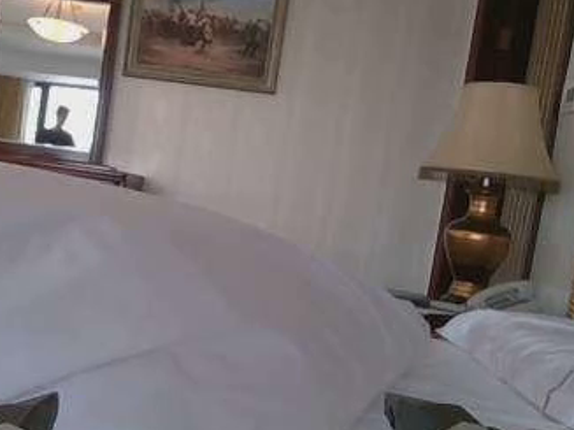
- Tell me the distance from the viewpoint to the surface at (278,92). Use m. Just the number.
= 3.6
- Give the depth of the surface at (504,64) relative to the camera. Use m. Just the number.
= 3.5
- How far off is the surface at (188,190) from the surface at (560,53) in m? Just the number.
= 1.8
- Quick check: how far is the surface at (476,364) from the surface at (278,92) in m? Just the number.
= 2.3
- From the camera, how far is the surface at (560,53) in m? Just the number.
= 2.5
- Could you figure out which of the surface at (476,364) and the surface at (188,190) is farther away?
= surface at (188,190)
